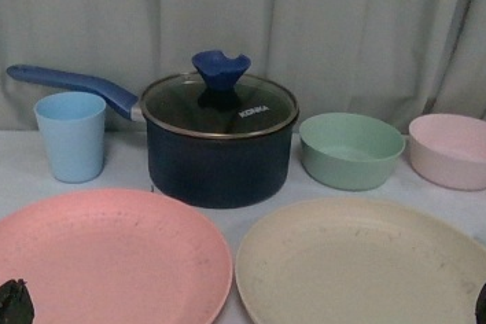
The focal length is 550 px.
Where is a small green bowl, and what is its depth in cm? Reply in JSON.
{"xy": [364, 165], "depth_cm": 58.2}
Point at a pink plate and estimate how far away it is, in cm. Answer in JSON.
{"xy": [126, 268], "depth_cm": 49.1}
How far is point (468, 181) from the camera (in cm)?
60.5
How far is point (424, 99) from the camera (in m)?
0.68
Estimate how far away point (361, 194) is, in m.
0.61
